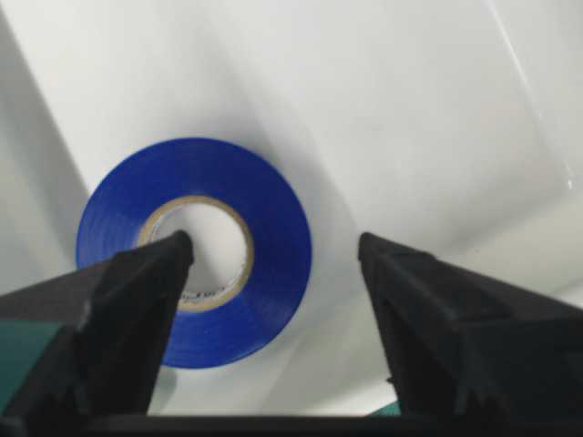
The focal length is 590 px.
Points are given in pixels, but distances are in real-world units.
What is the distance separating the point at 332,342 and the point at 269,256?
4.3 centimetres

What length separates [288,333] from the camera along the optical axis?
21.3cm

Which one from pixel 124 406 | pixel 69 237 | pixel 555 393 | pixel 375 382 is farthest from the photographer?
pixel 69 237

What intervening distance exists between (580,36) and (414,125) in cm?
6.4

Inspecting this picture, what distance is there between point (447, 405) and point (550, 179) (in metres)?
0.133

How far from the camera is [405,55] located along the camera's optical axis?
21.4 cm

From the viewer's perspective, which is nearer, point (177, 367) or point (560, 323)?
point (560, 323)

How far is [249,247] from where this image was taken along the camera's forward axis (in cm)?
19.2

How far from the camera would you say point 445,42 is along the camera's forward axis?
0.704 ft

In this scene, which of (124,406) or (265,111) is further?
(265,111)

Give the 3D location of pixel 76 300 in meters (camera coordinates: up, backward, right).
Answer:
(-0.012, -0.098, -0.035)

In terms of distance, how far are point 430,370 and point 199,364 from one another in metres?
0.092

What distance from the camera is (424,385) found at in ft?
0.391

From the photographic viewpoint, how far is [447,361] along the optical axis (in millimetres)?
96

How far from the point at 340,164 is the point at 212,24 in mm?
67

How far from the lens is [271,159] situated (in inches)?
8.34

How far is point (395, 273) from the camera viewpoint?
4.81 inches

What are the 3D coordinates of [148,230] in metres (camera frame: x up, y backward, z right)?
(-0.001, -0.191, -0.045)

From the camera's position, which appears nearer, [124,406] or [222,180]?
[124,406]

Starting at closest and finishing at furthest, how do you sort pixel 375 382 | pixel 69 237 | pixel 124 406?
pixel 124 406 < pixel 375 382 < pixel 69 237

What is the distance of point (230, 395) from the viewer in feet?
0.678

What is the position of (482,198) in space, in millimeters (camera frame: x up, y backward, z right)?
(11, -216, 71)
